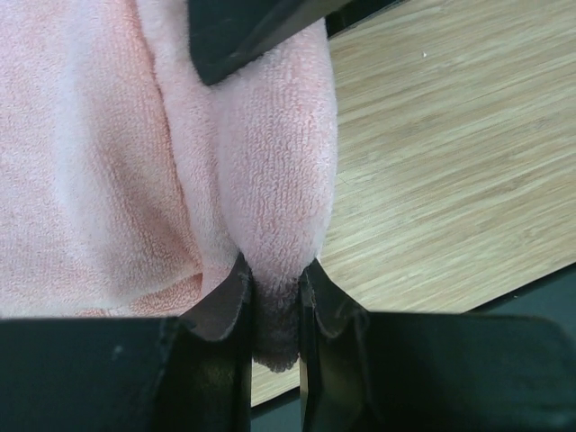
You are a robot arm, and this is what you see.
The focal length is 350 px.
Q: Is the spot at (166, 266) more remote from the camera than the spot at (489, 244)? Reply YES or NO.
A: NO.
Q: Could you estimate how far the spot at (428, 305) is from the camera? Reply in plain English.
A: By my estimate, the spot at (428, 305) is 8.0 in from the camera.
Q: What's the distance between the spot at (148, 67) and the spot at (457, 158)? Reply in plain English.
A: The spot at (457, 158) lies at a distance from the spot at (148, 67) of about 6.3 in.
Q: Quick one: depth of the spot at (457, 158)? Reply in plain English.
A: The estimated depth of the spot at (457, 158) from the camera is 7.5 in.
Q: Find the depth of the spot at (148, 67). Reply in plain English.
A: The camera is separated from the spot at (148, 67) by 6.0 in.
Q: Checking: how far is the spot at (508, 239) from my camera right now? Reply in plain English.
A: The photo places the spot at (508, 239) at a depth of 8.1 in.
Q: Please compute the straight-line distance between the spot at (428, 305) and the spot at (508, 239). Reply in plain English.
A: Between the spot at (428, 305) and the spot at (508, 239), the distance is 2.4 in.
